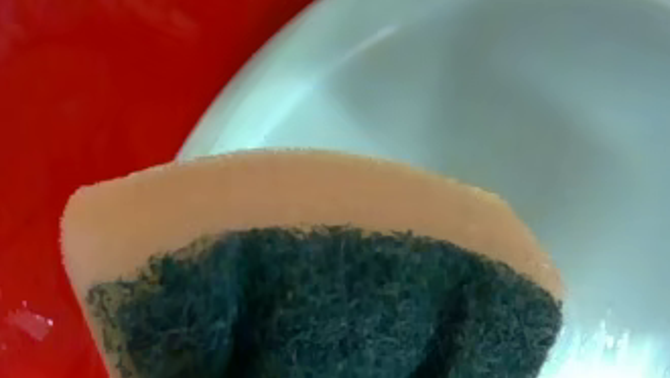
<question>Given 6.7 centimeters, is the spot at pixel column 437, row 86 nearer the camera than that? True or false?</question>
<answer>false</answer>
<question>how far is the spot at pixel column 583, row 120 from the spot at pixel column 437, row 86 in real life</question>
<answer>around 3.6 centimeters</answer>
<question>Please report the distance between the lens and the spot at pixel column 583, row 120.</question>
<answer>around 15.1 centimeters</answer>
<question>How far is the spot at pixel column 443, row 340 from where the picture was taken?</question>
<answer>around 7.9 centimeters</answer>
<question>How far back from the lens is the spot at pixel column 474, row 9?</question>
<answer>around 13.9 centimeters</answer>
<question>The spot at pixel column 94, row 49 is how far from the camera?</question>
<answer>around 12.7 centimeters</answer>
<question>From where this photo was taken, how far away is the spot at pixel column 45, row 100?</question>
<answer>around 12.7 centimeters</answer>
